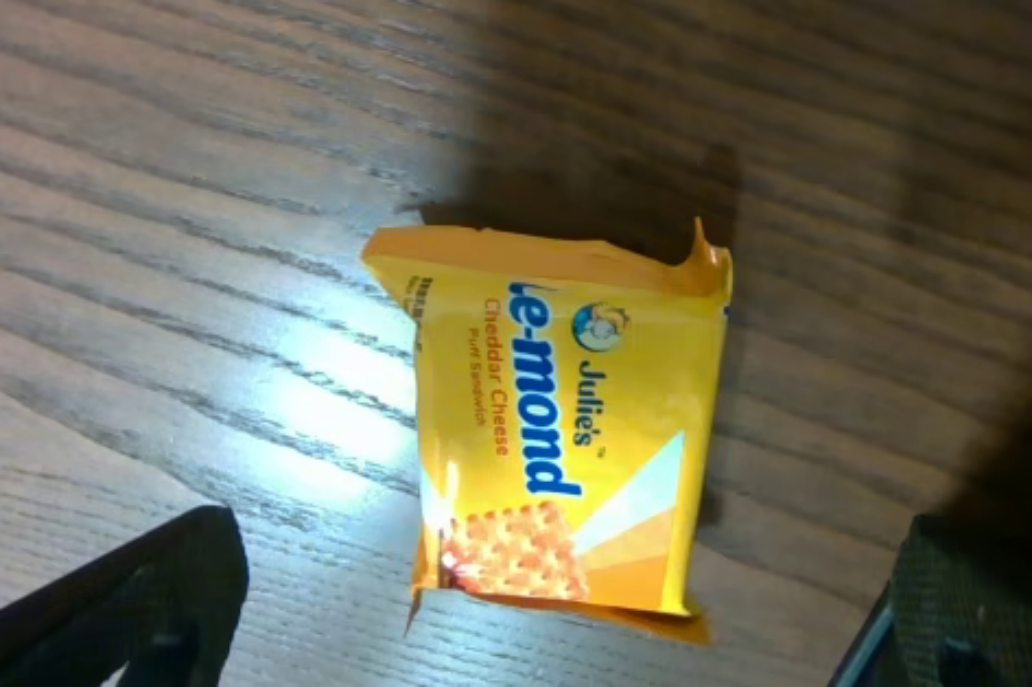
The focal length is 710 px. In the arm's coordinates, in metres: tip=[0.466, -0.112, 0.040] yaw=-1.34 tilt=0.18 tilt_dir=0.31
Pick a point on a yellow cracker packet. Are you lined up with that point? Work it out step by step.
Yellow cracker packet: pixel (569, 329)
Spot straight below the gripper: (559, 466)
Error right in the picture ≈ 0.001 m
Error up in the picture ≈ 0.023 m
Picture right, in the arm's axes = (cos(yaw), sin(yaw)) = (cos(-1.34), sin(-1.34)) = (0.229, -0.973)
Picture up, in the arm's axes = (-sin(yaw), cos(yaw)) = (0.973, 0.229)
Move = error right × picture right + error up × picture up = 0.001 × (0.229, -0.973) + 0.023 × (0.973, 0.229) = (0.023, 0.004) m
Target = tip + move = (0.466, -0.112) + (0.023, 0.004) = (0.489, -0.108) m
Length of the move = √(0.023² + 0.004²) = 0.023 m
Lined up (within 0.02 m)? 0.023 ≥ 0.02, so no
